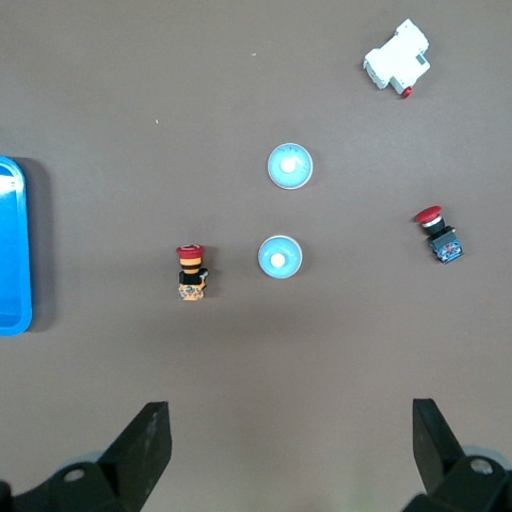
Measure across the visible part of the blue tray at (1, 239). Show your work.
Real size ≈ 26.2 cm
Edges: (3, 157), (3, 335)
Apparent size = 335 - 157 = 178 px
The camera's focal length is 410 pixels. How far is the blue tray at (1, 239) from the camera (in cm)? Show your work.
Depth = focal length × real size / apparent size = 410 × 26.2 / 178 = 60.3 cm
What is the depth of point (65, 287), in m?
0.631
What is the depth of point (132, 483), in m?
0.120
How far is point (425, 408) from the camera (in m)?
0.141
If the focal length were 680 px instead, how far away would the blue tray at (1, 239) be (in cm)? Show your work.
Depth = focal length × real size / apparent size = 680 × 26.2 / 178 = 100.1 cm
